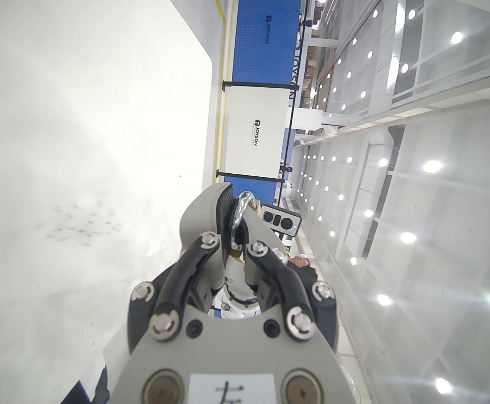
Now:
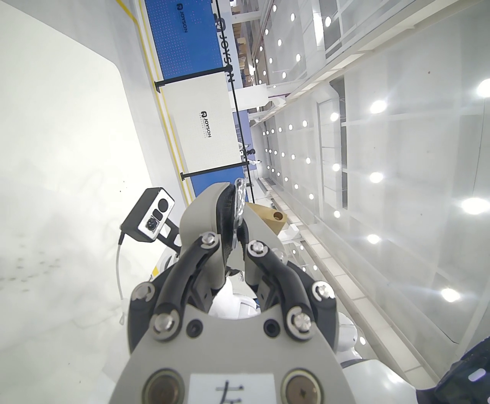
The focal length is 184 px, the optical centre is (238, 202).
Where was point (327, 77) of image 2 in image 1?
[388, 122]
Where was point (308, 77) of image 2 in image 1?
[368, 116]
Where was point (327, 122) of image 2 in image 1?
[373, 165]
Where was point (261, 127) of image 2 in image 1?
[304, 149]
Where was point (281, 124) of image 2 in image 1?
[325, 152]
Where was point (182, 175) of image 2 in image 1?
[217, 172]
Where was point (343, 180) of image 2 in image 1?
[371, 229]
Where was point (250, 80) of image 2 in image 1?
[308, 103]
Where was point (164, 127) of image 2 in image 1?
[216, 124]
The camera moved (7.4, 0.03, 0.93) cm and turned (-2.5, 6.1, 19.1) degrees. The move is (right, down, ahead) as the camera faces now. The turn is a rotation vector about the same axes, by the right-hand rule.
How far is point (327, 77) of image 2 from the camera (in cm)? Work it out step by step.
Match in image 1: (388, 122)
Lens distortion: too large to triangulate
Depth ≈ 453.0 cm
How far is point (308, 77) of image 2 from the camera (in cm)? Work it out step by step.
Match in image 1: (368, 116)
Lens distortion: too large to triangulate
Depth ≈ 475.3 cm
